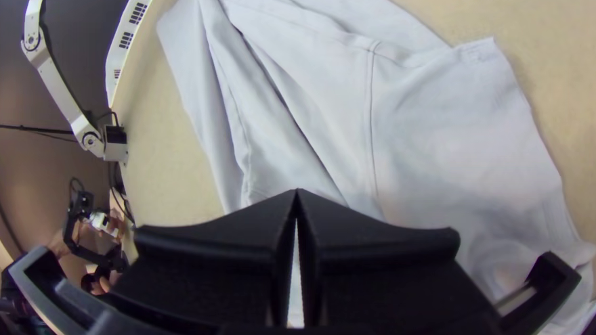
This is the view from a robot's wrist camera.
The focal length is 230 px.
Judge whether pixel <312, 56> lies more than 20 cm away from the camera.
(A) Yes
(B) No
(B)
How far into the scene is pixel <222, 162>, counting from the camera?
(A) 18.7 cm
(B) 31.0 cm
(A)
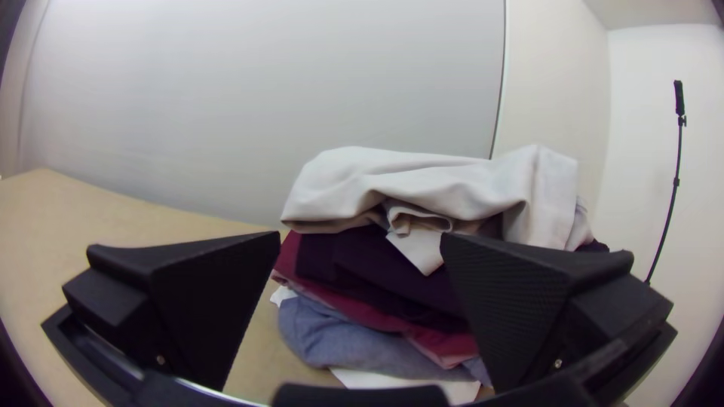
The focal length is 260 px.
Judge whether pixel <342, 255> lies more than 44 cm away from the camera.
(A) Yes
(B) No
(B)
How far into the scene is pixel <430, 310>, counting from the camera?
(A) 10.6 cm
(B) 35.3 cm
(C) 15.8 cm
(D) 23.6 cm
(C)
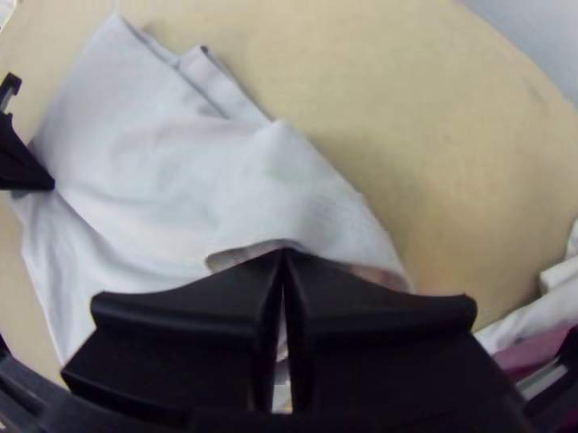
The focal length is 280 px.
Judge whether pixel <132, 240> lies more than 40 cm away from the camera.
(A) No
(B) Yes
(A)
How far into the scene is pixel <455, 199>, counting from the camera?
(A) 16.4 cm
(B) 55.5 cm
(C) 30.1 cm
(A)
